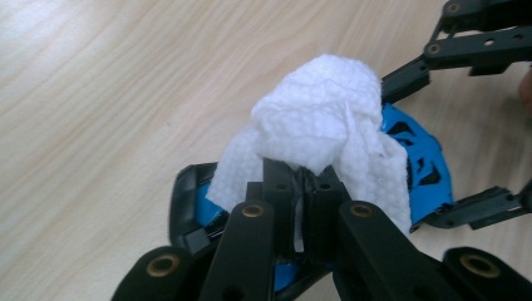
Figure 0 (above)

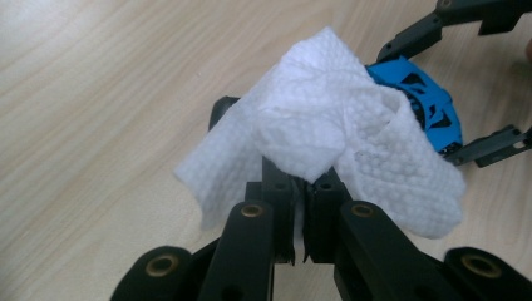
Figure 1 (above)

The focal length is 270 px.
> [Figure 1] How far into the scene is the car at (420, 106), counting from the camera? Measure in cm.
15.5
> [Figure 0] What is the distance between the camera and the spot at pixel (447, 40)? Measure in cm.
14.1
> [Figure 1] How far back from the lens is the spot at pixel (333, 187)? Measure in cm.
7.2
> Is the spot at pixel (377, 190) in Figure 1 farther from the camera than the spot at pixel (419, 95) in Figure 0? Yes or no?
No.
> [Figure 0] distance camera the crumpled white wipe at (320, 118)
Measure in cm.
9.6
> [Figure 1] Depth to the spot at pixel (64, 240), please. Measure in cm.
12.8
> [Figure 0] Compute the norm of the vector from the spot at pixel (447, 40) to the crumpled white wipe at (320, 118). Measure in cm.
10.0
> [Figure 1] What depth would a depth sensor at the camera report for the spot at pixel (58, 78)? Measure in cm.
15.7
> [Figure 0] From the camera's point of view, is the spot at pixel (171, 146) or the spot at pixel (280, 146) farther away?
spot at pixel (171, 146)
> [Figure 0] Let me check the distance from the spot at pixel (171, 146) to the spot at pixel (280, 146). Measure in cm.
8.4
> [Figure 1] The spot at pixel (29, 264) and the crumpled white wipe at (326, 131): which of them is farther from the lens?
spot at pixel (29, 264)
